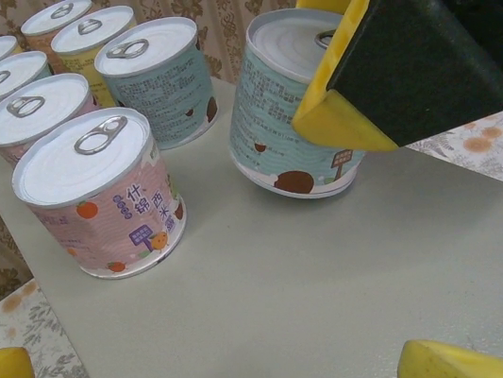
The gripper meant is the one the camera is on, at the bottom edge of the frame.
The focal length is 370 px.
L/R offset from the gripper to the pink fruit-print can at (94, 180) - 54 mm left
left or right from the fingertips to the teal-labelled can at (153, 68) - left
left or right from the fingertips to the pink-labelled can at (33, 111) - left
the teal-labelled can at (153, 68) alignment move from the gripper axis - 37 mm left, then 61 mm up
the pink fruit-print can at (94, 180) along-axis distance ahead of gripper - 92 mm
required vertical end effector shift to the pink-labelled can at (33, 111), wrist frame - 36 mm up
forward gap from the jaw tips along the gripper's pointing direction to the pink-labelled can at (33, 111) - 175 mm
